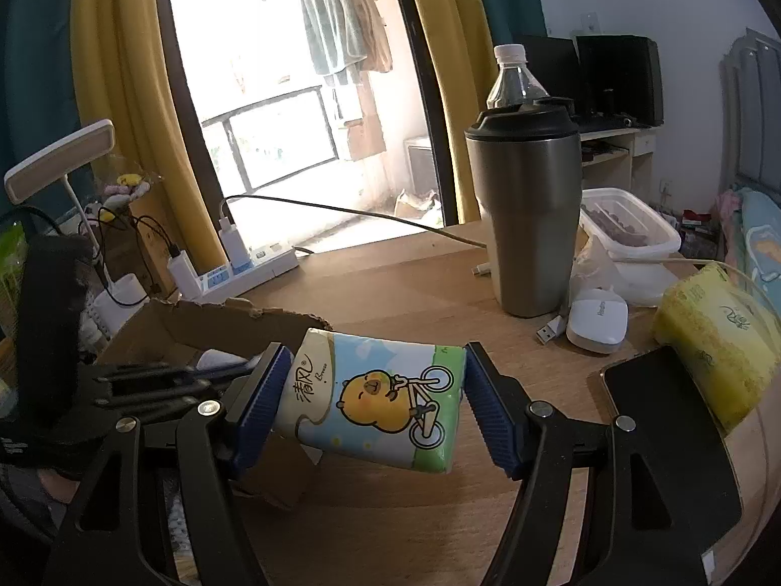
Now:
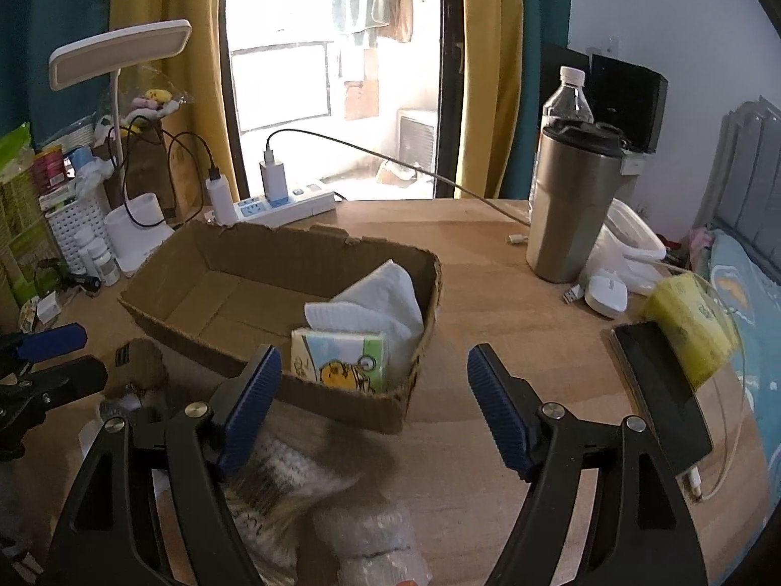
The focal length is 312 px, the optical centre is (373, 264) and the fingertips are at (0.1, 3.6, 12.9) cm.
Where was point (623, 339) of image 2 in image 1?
[615, 385]
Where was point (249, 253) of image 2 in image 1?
[195, 328]
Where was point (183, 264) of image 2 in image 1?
[148, 340]
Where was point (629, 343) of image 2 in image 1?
[627, 386]
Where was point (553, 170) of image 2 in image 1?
[487, 178]
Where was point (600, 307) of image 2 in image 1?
[586, 343]
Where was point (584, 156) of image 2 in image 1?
[523, 148]
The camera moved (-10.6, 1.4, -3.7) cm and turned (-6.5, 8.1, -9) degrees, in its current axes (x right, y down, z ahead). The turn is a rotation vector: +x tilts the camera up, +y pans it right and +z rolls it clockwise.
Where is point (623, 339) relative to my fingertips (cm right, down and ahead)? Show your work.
In image 1: (615, 385)
Lens distortion: too large to triangulate
Estimated depth ≈ 21.2 cm
Right of the camera ≈ 23.0 cm
Down from the camera ≈ 6.9 cm
From the fingertips = (right, down, depth) - fingertips = (23.0, 6.9, 21.2) - (0.1, 3.6, 12.9) = (22.9, 3.3, 8.3) cm
If I closed now, would that point be between the fingertips? no
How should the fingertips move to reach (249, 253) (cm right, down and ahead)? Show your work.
In image 1: (195, 328)
Lens distortion: too large to triangulate
Estimated depth ≈ 29.2 cm
Right of the camera ≈ -12.4 cm
Down from the camera ≈ -1.1 cm
From the fingertips = (right, down, depth) - fingertips = (-12.4, -1.1, 29.2) - (0.1, 3.6, 12.9) = (-12.5, -4.7, 16.3) cm
If I closed now, would that point be between the fingertips? no
